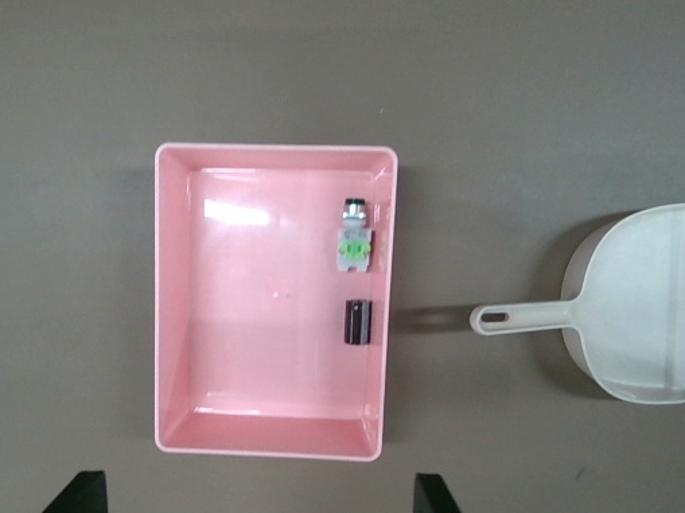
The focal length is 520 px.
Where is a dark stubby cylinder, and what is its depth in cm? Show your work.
Position in the image: (357, 321)
Endpoints: (358, 299), (358, 345)
Size in pixels = 345 − 299 = 46 px
Real size ≈ 5.4 cm
Distance = focal length × real size / size in pixels = 520 × 5.4 / 46 = 61.0 cm
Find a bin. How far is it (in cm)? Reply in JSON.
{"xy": [176, 302], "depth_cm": 59.7}
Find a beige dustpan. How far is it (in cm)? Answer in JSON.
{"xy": [646, 309], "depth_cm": 61.9}
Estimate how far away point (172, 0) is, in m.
0.599
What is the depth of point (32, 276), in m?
0.639
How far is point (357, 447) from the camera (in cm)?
57.2
